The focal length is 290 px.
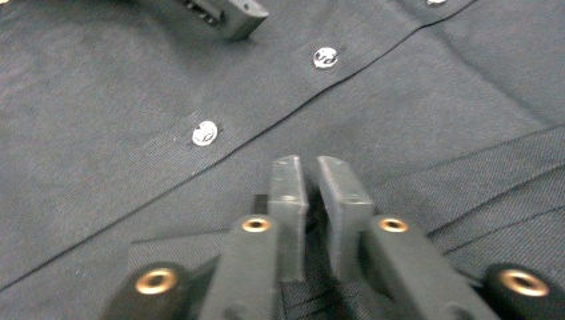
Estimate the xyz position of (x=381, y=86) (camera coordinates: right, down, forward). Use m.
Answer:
(0.043, -0.032, 0.124)

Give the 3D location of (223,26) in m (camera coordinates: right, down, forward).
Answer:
(-0.028, -0.063, 0.135)

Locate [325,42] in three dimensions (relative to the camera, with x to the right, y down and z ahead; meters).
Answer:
(0.021, -0.056, 0.137)

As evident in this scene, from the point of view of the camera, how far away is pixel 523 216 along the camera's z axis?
3.86 inches

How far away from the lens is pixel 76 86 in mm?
151

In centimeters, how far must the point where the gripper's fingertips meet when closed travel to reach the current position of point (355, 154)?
2.2

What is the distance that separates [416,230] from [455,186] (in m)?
0.051

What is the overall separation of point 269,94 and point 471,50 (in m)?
0.090

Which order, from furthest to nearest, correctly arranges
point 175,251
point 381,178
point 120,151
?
point 120,151
point 381,178
point 175,251

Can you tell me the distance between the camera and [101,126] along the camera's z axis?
0.139 m

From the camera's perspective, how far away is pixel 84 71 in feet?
0.506

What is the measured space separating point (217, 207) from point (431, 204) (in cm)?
8.0

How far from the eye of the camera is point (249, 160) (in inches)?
4.73

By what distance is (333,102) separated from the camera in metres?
0.124

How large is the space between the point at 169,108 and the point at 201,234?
71mm

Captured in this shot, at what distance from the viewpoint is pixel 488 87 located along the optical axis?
0.383 feet

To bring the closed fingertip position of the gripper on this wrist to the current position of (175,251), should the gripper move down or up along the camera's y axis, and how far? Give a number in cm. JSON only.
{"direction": "down", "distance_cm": 2.2}

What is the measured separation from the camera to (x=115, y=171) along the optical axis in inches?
5.01

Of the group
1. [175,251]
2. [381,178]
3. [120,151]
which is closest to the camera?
[175,251]

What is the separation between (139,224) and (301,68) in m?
0.096

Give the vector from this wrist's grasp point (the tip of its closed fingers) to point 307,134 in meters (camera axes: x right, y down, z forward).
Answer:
(0.002, -0.017, 0.009)

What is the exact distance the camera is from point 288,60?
136 mm

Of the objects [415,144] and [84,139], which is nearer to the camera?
[415,144]

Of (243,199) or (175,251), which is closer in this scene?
(175,251)

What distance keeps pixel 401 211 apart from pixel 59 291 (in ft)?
0.427

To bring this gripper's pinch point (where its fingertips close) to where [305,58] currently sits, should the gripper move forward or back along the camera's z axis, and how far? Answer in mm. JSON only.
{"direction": "forward", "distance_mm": 22}

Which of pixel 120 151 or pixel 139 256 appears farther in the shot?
pixel 120 151
